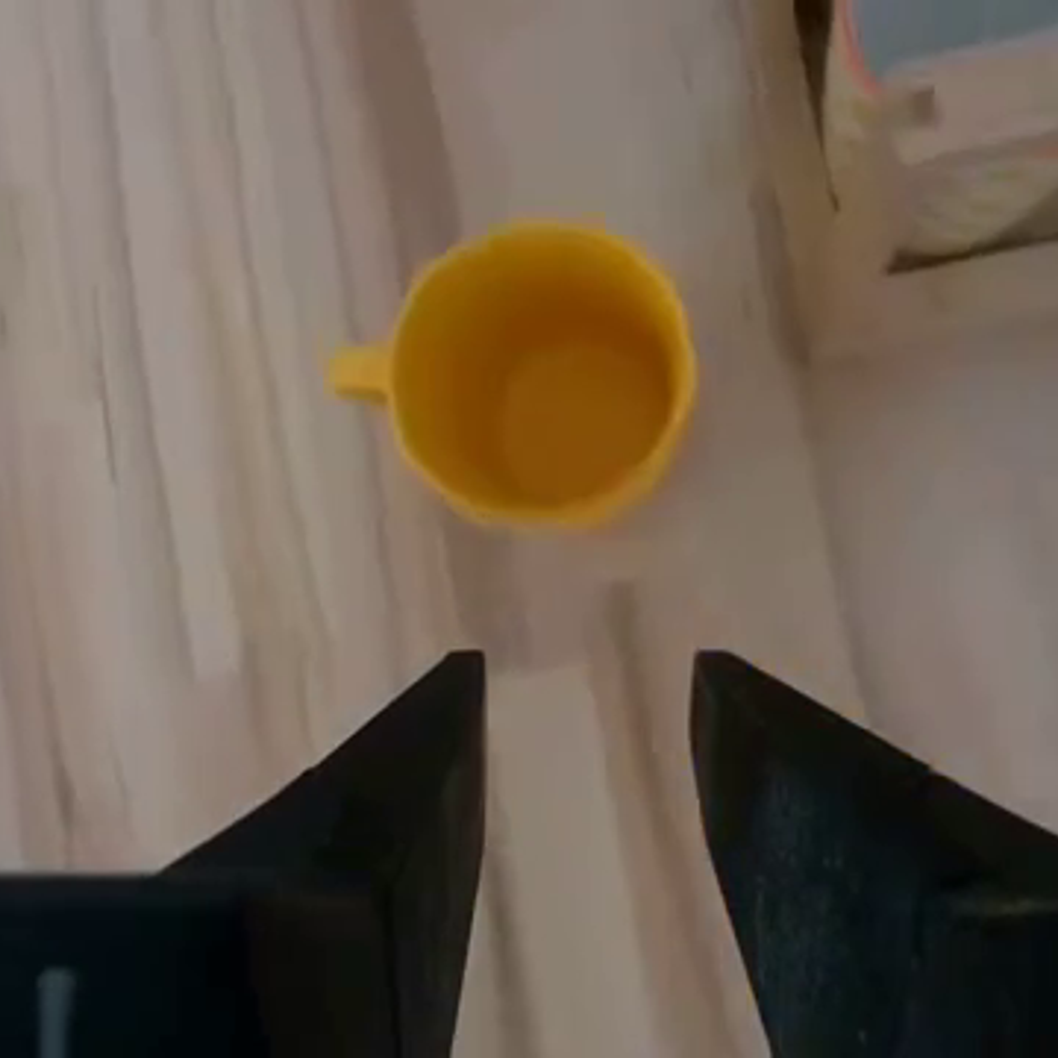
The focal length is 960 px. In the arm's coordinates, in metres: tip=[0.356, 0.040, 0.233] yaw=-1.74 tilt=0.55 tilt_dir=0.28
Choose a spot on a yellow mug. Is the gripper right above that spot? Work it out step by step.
Yellow mug: at (527, 377)
Spot straight below the gripper: (724, 681)
Gap right in the image ≈ -0.068 m
Gap up in the image ≈ 0.114 m
Image right, in the arm's axes = (cos(yaw), sin(yaw)) = (cos(-1.74), sin(-1.74)) = (-0.168, -0.986)
Image up, in the arm's axes = (-sin(yaw), cos(yaw)) = (0.986, -0.168)
Move = gap right * image right + gap up * image up = -0.068 * (-0.168, -0.986) + 0.114 * (0.986, -0.168) = (0.124, 0.048) m
Goal = tip + move = (0.356, 0.040) + (0.124, 0.048) = (0.480, 0.088) m
Distance to move = sqrt(0.124^2 + 0.048^2) = 0.133 m
Lined up (within 0.02 m)? 0.133 >= 0.02, so no
